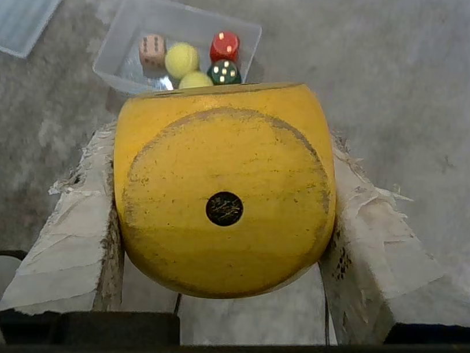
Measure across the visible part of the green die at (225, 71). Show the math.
Actual size ≈ 5.6 cm
Opposite edges: (207, 73), (238, 71)
Apparent size = sqrt((238 - 207)^2 + (73 - 71)^2) = 31 px
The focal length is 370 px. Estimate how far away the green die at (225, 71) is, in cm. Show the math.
Depth = focal length * actual size / apparent size = 370 * 5.6 / 31 = 66.8 cm
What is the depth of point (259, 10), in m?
0.751
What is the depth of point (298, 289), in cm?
60.8
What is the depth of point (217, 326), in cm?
60.4
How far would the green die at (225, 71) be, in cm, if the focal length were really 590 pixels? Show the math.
Depth = focal length * actual size / apparent size = 590 * 5.6 / 31 = 106.6 cm
